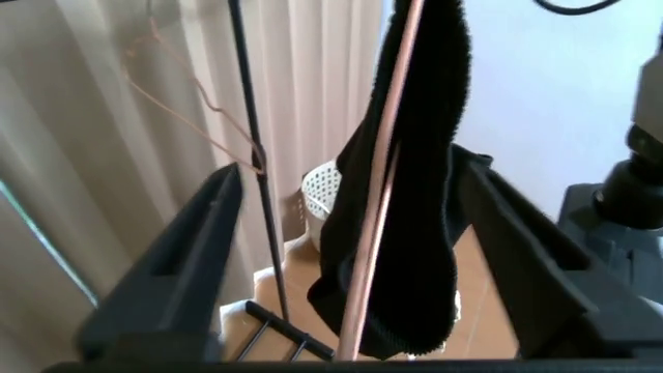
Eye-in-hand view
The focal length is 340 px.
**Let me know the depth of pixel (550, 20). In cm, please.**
Roughly 109.8 cm

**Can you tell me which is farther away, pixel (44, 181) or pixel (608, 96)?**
Pixel (608, 96)

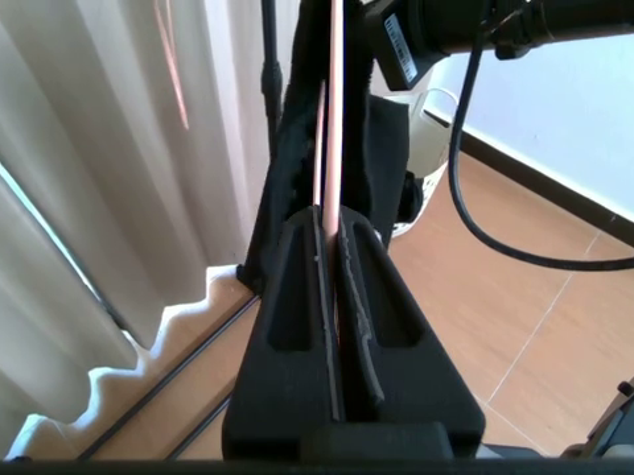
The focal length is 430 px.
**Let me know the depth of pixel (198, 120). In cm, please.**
Roughly 88.5 cm

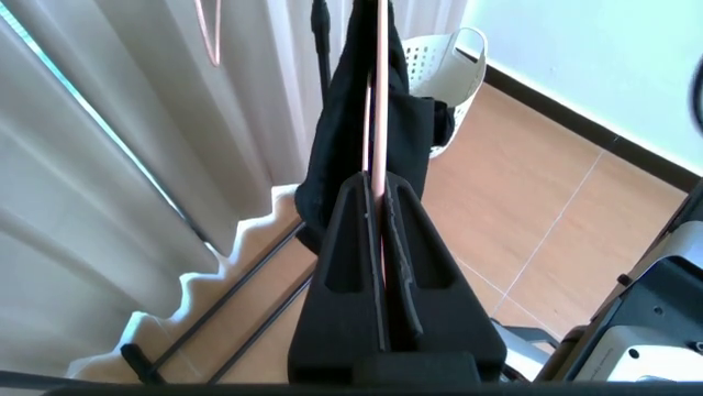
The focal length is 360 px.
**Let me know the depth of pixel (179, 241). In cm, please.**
Roughly 101.6 cm

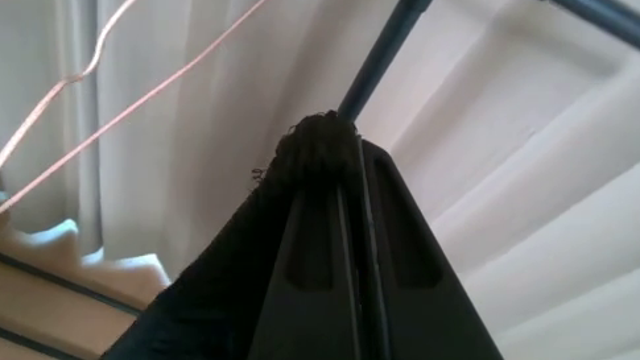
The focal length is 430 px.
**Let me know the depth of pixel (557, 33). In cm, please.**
Roughly 50.3 cm

